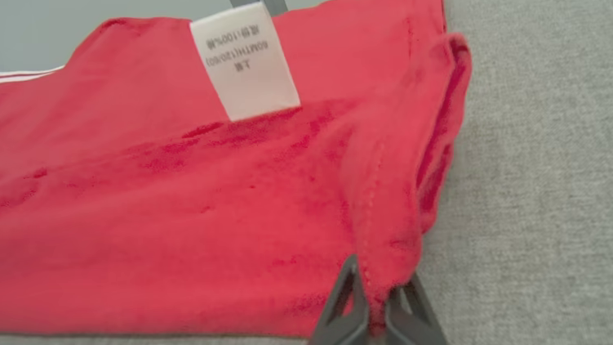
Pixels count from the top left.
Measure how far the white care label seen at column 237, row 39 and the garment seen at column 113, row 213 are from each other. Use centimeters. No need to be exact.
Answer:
7 centimeters.
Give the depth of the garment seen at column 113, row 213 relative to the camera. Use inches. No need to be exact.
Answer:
6 inches.
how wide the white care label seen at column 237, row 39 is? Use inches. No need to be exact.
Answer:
1 inch.
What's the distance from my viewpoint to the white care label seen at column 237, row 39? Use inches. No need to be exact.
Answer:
5 inches.
